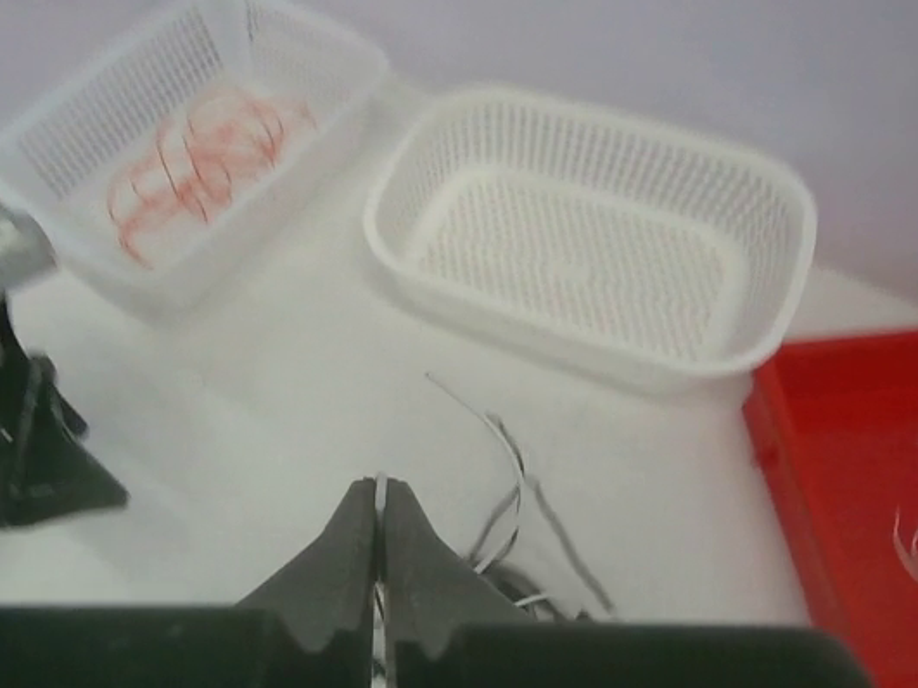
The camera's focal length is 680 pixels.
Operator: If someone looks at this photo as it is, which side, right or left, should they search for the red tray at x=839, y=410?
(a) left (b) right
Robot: (b)
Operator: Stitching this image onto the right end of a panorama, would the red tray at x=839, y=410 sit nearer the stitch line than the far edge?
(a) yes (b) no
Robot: (b)
